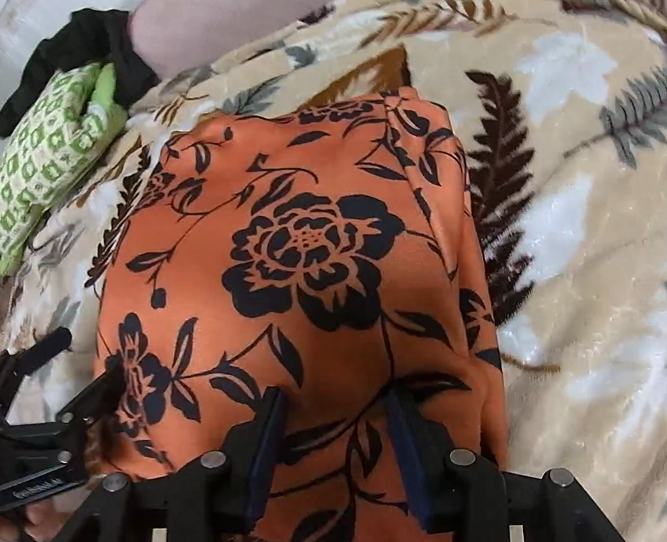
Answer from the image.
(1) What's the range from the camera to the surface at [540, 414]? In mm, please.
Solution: That's 112 millimetres.
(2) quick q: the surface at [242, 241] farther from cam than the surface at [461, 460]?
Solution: Yes
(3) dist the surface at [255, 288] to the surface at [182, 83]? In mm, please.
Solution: They're about 468 millimetres apart.
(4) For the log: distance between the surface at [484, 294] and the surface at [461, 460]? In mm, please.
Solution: The distance is about 74 millimetres.
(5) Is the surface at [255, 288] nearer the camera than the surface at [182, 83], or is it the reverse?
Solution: The closer one is the surface at [255, 288].
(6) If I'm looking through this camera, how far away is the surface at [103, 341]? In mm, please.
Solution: The camera is 167 millimetres from the surface at [103, 341].
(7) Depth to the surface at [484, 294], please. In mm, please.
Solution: The camera is 125 millimetres from the surface at [484, 294].
